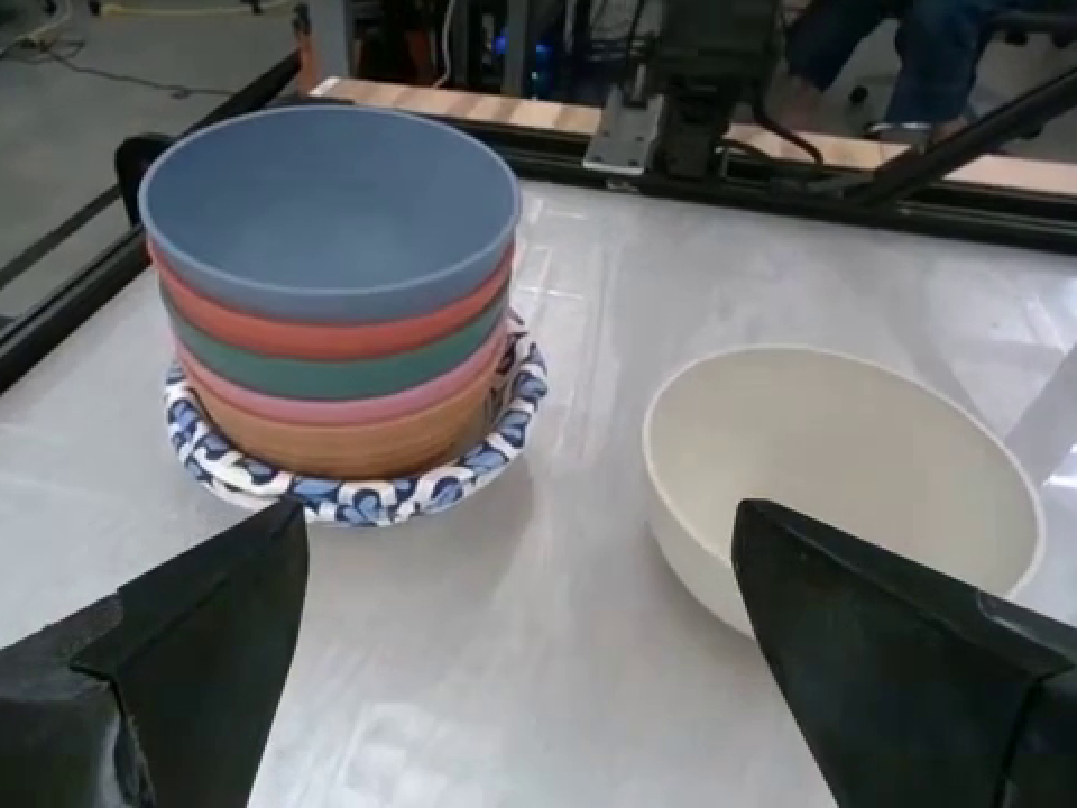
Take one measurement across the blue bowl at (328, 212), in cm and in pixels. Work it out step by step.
Actual size ~ 14.7 cm
Opposite edges: (142, 214), (517, 214)
Size in the image = 517 - 142 = 375 px
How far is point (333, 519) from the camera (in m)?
0.315
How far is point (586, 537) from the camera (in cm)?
35.8
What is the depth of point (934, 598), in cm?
7.2
